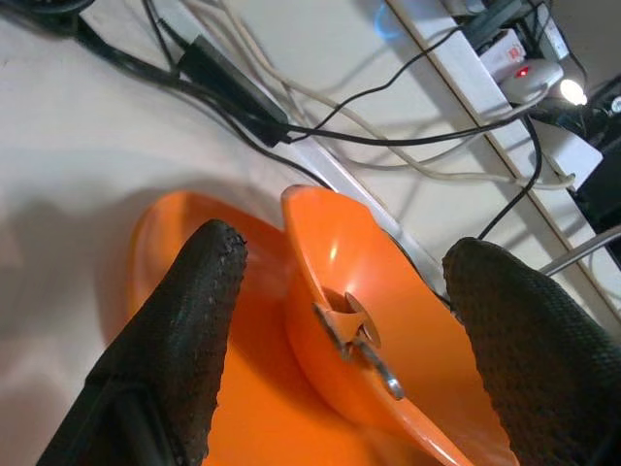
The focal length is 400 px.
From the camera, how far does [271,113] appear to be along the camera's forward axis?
0.428 meters

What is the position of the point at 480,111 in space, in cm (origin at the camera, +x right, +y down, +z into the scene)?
(20.1, -14.5, 46.3)

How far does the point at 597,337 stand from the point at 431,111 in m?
0.470

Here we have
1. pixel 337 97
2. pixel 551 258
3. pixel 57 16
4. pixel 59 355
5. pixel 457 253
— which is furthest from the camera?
pixel 551 258

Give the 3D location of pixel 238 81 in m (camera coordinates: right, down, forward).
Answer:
(-0.080, -0.161, 0.411)

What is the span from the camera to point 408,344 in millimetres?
291

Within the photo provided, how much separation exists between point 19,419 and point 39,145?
130mm

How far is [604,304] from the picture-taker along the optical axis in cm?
65.0

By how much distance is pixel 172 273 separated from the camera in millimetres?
75

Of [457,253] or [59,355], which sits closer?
[457,253]

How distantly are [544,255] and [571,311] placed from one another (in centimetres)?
62.8

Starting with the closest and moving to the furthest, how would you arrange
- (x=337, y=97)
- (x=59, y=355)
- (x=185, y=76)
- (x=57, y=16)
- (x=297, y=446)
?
(x=59, y=355) → (x=297, y=446) → (x=57, y=16) → (x=185, y=76) → (x=337, y=97)

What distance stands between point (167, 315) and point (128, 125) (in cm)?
22.9

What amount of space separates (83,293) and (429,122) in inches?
17.77

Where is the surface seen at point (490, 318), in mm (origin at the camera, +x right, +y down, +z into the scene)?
(37, 18, 81)

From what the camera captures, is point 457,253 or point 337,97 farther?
point 337,97

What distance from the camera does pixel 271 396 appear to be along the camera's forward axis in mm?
181

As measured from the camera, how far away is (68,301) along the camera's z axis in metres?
0.142

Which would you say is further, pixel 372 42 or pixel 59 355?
pixel 372 42

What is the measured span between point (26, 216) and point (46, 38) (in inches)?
6.33

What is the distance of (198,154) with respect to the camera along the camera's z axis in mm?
303

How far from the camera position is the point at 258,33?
434mm

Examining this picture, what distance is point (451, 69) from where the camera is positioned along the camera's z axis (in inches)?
17.31
